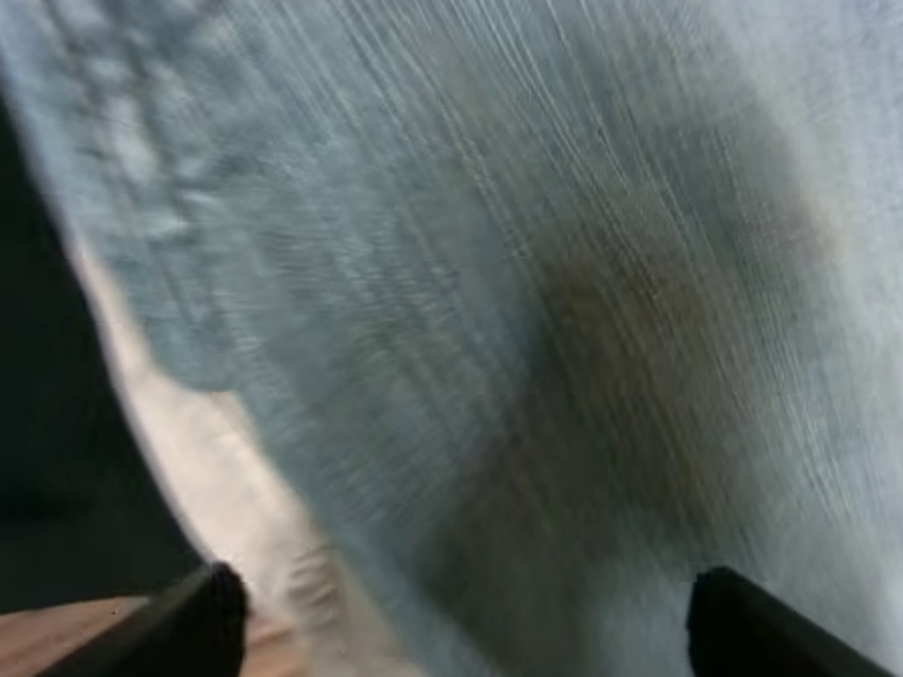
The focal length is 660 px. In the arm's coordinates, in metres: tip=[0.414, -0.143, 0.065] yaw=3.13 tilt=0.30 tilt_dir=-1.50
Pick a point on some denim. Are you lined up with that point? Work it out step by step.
Denim: pixel (774, 405)
Where the gripper would land: (468, 521)
Error right in the picture ≈ 0.055 m
Error up in the picture ≈ 0.025 m
Picture right, in the arm's axes = (cos(yaw), sin(yaw)) = (cos(3.13), sin(3.13)) = (-1.000, 0.012)
Picture up, in the arm's axes = (-sin(yaw), cos(yaw)) = (-0.012, -1.000)
Move = error right × picture right + error up × picture up = 0.055 × (-1.000, 0.012) + 0.025 × (-0.012, -1.000) = (-0.055, -0.024) m
New position = tip + move = (0.414, -0.143) + (-0.055, -0.024) = (0.359, -0.167) m
Length of the move = √((-0.055)² + (-0.024)²) = 0.060 m
Lined up (within 0.02 m)? 0.060 ≥ 0.02, so no
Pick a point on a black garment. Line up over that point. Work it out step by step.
Black garment: pixel (41, 524)
Where the gripper would land: (468, 521)
Error right in the picture ≈ -0.110 m
Error up in the picture ≈ -0.017 m
Picture right, in the arm's axes = (cos(yaw), sin(yaw)) = (cos(3.13), sin(3.13)) = (-1.000, 0.012)
Picture up, in the arm's axes = (-sin(yaw), cos(yaw)) = (-0.012, -1.000)
Move = error right × picture right + error up × picture up = -0.110 × (-1.000, 0.012) + (-0.017) × (-0.012, -1.000) = (0.110, 0.016) m
New position = tip + move = (0.414, -0.143) + (0.110, 0.016) = (0.524, -0.127) m
Length of the move = √(0.110² + 0.016²) = 0.111 m
Already lined up (within 0.02 m)? 0.111 ≥ 0.02, so no
